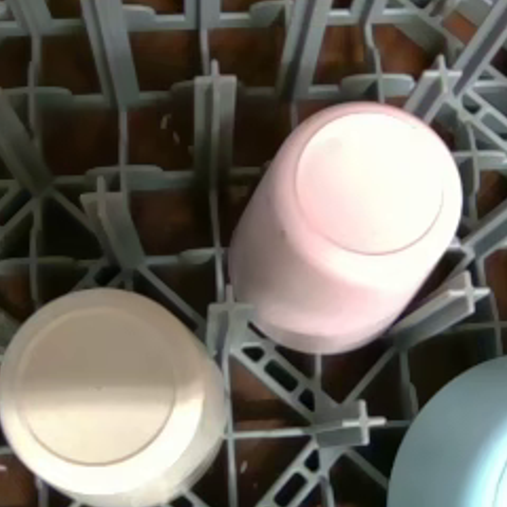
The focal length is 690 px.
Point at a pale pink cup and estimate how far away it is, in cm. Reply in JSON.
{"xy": [351, 216], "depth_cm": 20.2}
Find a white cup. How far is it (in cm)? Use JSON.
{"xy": [110, 404], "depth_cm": 18.8}
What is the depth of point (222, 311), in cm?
21.8
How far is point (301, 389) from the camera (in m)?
0.287
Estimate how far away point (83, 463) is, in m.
0.186
